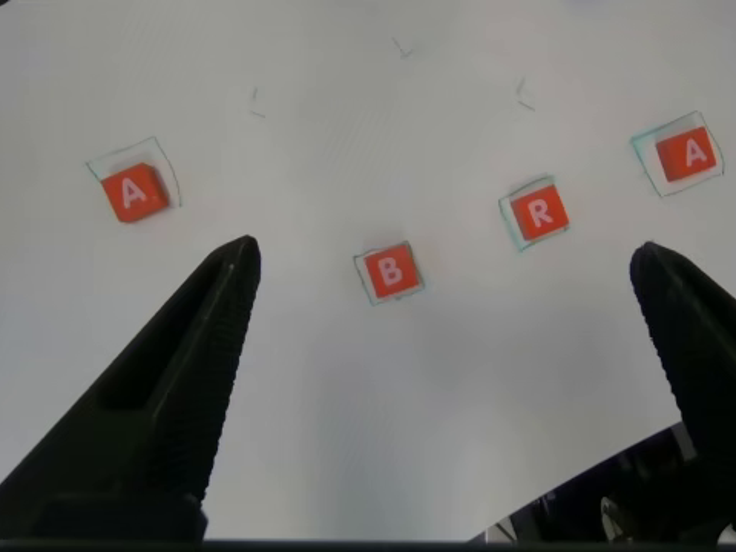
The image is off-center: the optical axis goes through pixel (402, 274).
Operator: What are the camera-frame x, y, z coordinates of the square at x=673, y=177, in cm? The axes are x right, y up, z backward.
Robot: (19.1, 6.8, -34.7)
